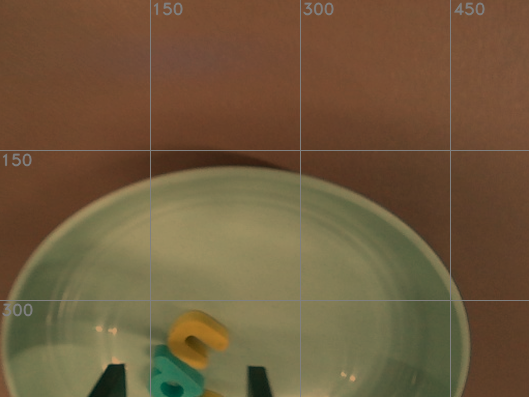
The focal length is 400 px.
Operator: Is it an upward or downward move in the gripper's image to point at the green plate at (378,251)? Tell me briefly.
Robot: Shift up, then it points at the green plate at (378,251).
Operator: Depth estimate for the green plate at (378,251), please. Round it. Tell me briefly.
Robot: 6 in from the camera.
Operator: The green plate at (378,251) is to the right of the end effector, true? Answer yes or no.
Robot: yes
